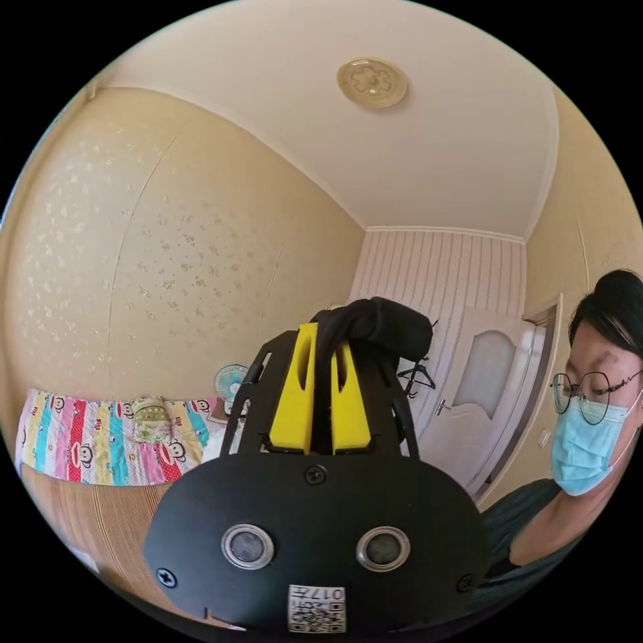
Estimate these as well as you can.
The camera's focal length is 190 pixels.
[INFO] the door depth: 1.73 m
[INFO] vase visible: nope
